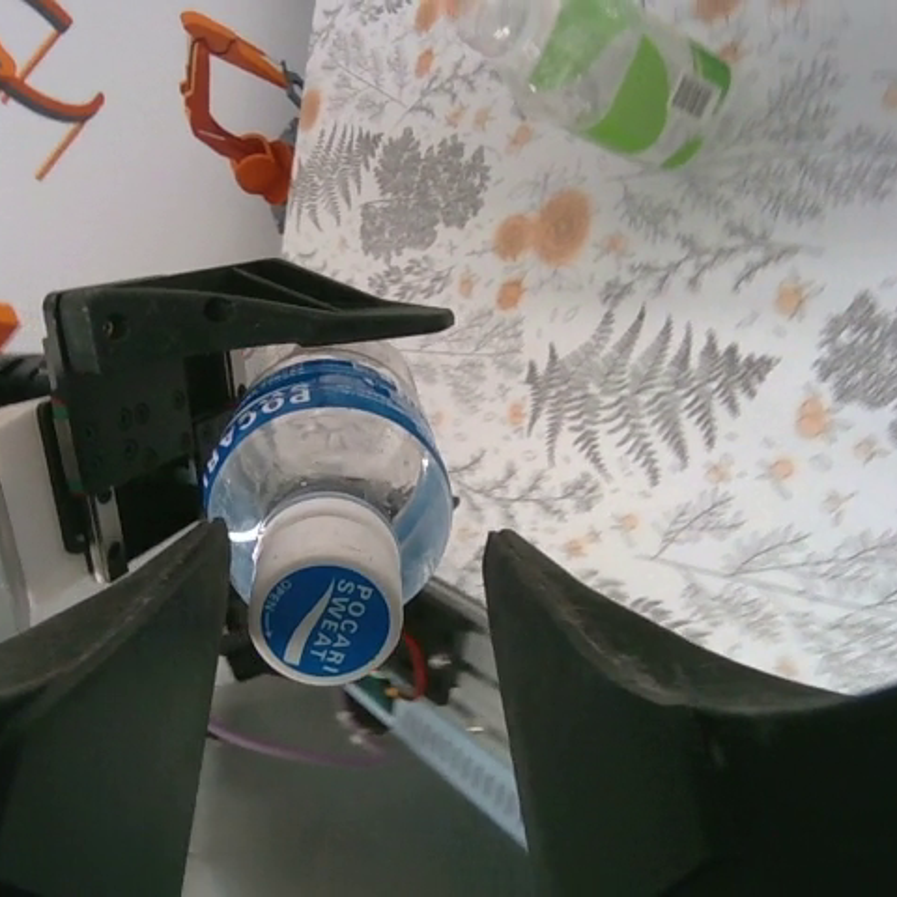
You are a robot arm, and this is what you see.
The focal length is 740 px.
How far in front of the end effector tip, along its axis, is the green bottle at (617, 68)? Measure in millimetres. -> 245 mm
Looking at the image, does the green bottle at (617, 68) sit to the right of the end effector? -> yes
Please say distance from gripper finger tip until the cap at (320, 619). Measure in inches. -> 0.7 in
